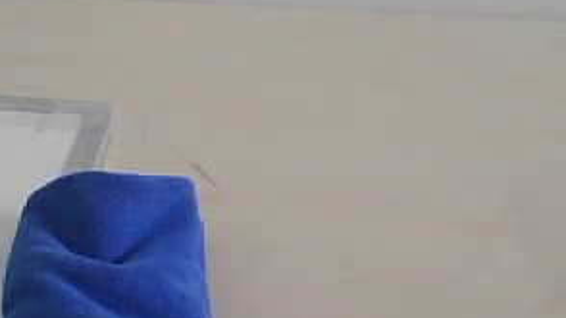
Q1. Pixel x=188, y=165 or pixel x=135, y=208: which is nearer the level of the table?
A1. Pixel x=188, y=165.

